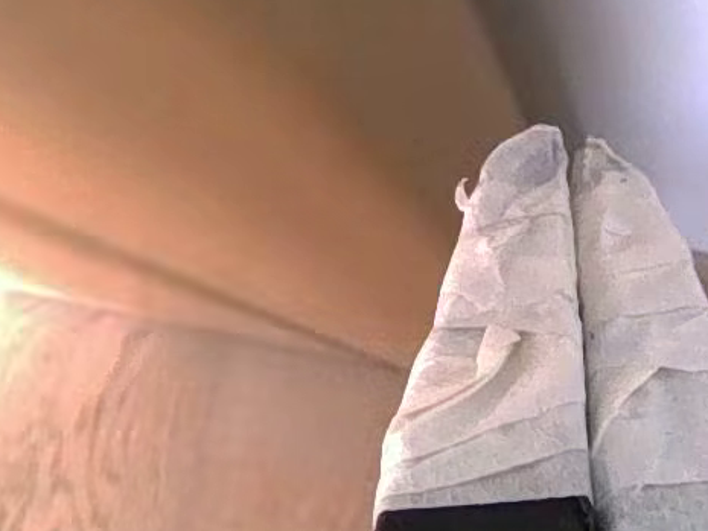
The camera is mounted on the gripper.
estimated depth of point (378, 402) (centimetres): 72.9
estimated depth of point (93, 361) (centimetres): 80.3
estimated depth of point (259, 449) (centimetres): 74.6
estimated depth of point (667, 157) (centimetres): 45.5
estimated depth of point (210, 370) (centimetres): 77.0
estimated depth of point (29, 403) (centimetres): 81.3
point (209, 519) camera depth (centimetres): 74.8
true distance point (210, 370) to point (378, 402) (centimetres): 13.4
